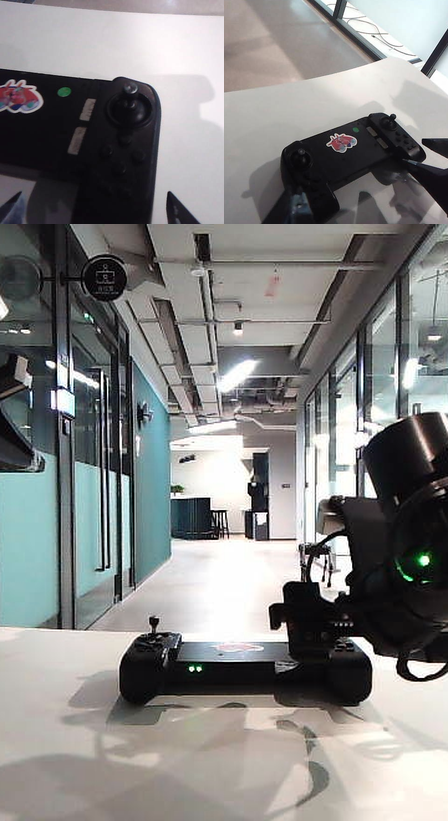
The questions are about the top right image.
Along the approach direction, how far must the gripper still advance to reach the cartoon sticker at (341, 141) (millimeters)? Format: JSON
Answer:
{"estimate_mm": 217}
